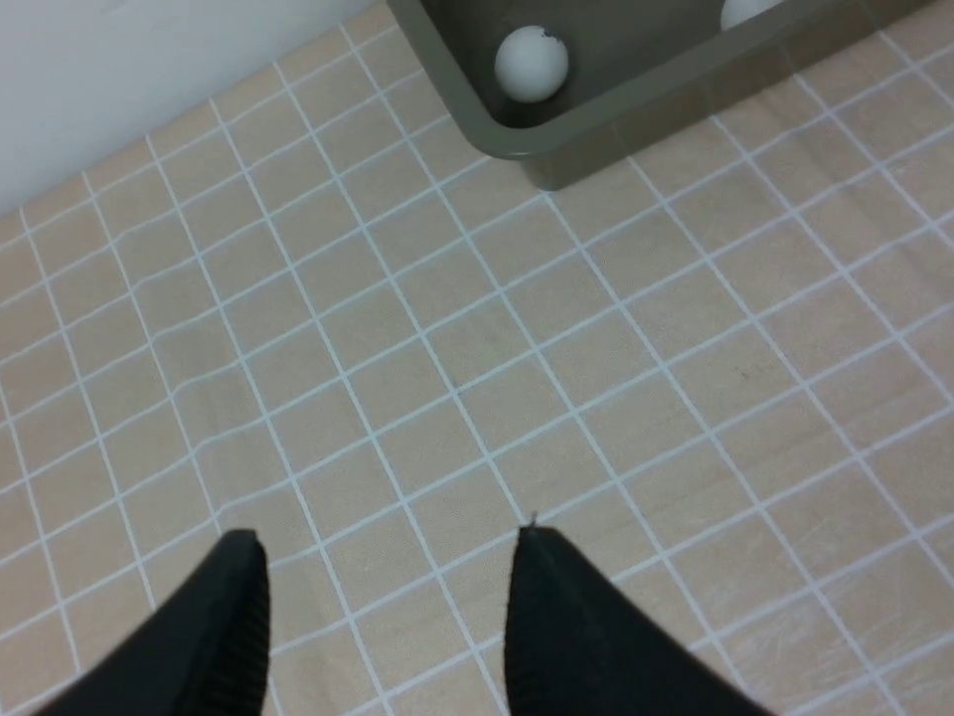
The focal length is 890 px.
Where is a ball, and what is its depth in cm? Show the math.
Pixel: (529, 56)
Edges: (501, 46), (560, 85)
Apparent size = √((560 - 501)² + (85 - 46)²) = 71 px
Actual size ≈ 3.9 cm
Distance from the camera = focal length · actual size / apparent size = 890 · 3.9 / 71 = 48.9 cm
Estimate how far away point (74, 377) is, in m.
0.532
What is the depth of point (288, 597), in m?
0.447
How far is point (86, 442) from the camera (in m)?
0.513
